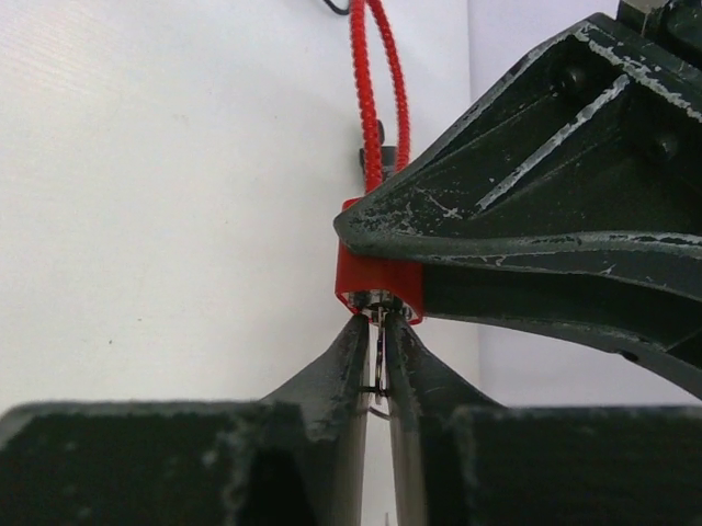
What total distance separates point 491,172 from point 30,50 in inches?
11.00

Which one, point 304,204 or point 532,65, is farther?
point 304,204

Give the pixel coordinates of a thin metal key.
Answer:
(380, 378)

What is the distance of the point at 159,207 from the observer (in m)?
0.327

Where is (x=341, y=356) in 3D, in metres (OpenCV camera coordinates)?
(-0.002, 0.022, 0.111)

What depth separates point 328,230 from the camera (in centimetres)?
46.8

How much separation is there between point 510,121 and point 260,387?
94 millimetres

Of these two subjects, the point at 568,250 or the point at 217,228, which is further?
the point at 217,228

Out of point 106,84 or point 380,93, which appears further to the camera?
point 380,93

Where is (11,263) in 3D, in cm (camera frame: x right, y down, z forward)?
(-18.0, 0.0, 25.9)

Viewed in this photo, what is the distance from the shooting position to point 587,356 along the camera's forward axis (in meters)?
0.676

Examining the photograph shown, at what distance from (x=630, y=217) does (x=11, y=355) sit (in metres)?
0.292

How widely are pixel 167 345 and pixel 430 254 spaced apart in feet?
0.852

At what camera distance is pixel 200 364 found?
13.58 inches

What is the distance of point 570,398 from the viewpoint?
0.684 meters

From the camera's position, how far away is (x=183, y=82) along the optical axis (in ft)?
1.140

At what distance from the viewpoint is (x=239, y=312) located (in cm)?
37.5

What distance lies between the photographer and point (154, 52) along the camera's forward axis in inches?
13.04
